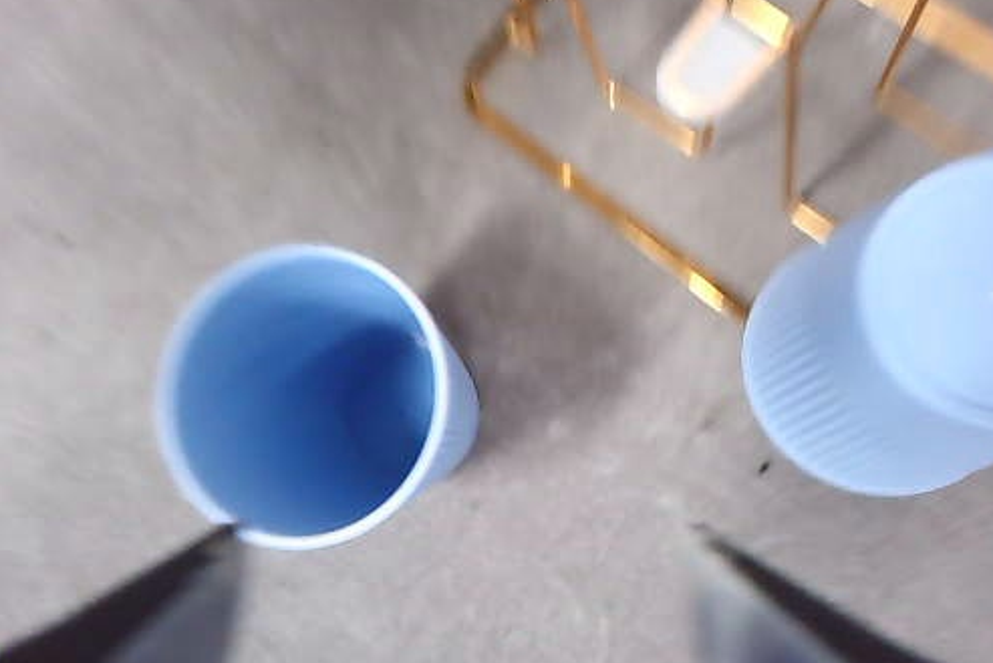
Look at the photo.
Q1. In which direction, leftward or rightward from the camera, would a sideways sweep of the pale blue smooth-based plastic cup located at 317,398 bring it into contact with the blue ribbed plastic cup located at 921,347?
A1. rightward

Q2. If the blue ribbed plastic cup located at 921,347 were perfectly sharp in this shot, would any blur on the pale blue smooth-based plastic cup located at 317,398 come from it being in front of the focus or behind the focus?
A2. behind the focus

Q3. Moving the pale blue smooth-based plastic cup located at 317,398 away from the photo's centre by pulling: which side is the puller on, left or right?
A3. left

